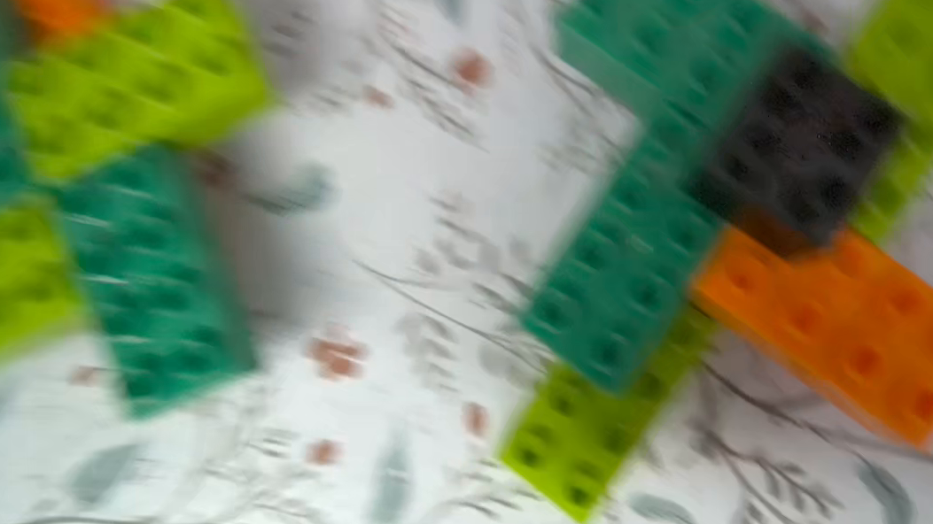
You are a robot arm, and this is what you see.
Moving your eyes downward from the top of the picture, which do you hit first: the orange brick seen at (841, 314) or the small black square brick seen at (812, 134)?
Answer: The small black square brick
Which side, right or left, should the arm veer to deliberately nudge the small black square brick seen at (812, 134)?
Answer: Right
